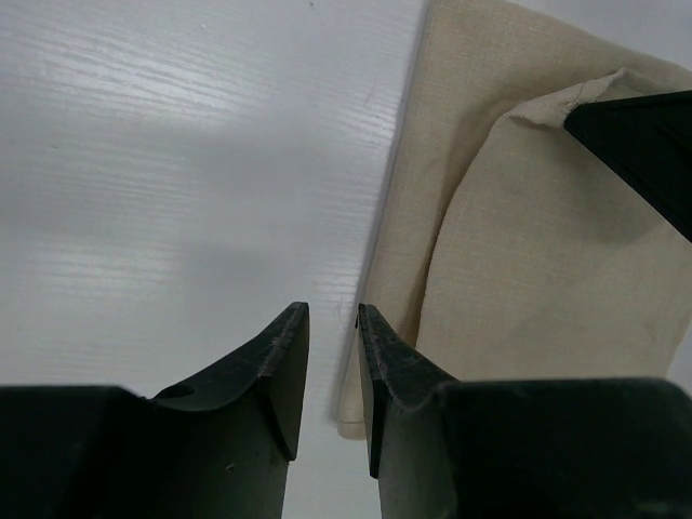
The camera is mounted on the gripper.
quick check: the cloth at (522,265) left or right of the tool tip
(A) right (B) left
(A)

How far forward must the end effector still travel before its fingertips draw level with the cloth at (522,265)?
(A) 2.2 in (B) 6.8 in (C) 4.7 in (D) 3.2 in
(D)

